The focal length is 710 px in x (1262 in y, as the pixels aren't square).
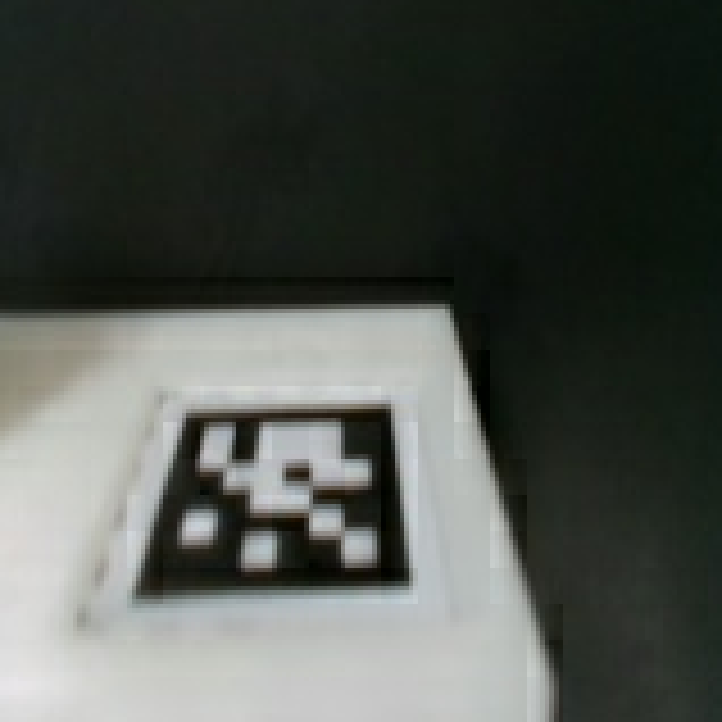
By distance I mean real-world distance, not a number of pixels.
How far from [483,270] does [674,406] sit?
0.027 metres

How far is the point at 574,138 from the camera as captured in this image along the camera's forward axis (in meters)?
0.089

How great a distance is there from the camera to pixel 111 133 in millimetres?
88

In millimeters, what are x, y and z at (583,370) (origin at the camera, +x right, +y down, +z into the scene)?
(29, 1, 94)

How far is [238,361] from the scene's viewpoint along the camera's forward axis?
3.14 inches

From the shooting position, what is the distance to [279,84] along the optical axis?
0.286ft

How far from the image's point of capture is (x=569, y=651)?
102mm

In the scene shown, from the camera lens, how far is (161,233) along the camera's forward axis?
0.297 feet

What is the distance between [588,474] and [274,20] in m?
0.053

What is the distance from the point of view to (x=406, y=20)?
0.283ft

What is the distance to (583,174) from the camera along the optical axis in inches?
3.53

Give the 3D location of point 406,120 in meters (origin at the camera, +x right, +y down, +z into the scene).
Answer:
(0.006, -0.017, 0.088)

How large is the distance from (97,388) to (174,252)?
0.019 meters

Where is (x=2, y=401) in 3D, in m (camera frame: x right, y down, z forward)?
(-0.037, 0.002, 0.074)

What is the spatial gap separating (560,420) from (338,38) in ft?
0.133

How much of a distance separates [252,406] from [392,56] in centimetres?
3.1

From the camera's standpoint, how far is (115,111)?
88 mm

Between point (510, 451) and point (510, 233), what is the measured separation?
0.017 m
